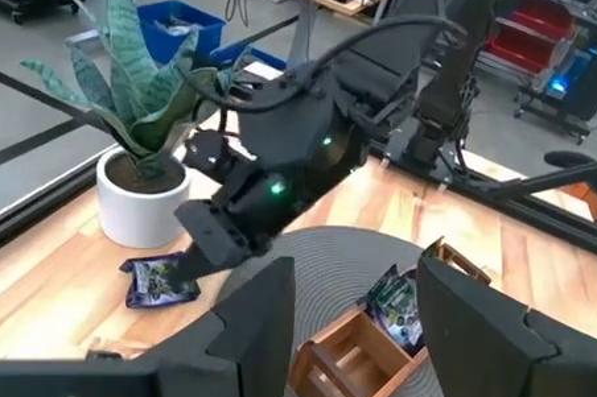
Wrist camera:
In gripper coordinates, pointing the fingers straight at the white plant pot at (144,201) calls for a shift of 185 millimetres to the left and 86 millimetres down.
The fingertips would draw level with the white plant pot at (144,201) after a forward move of 302 millimetres.
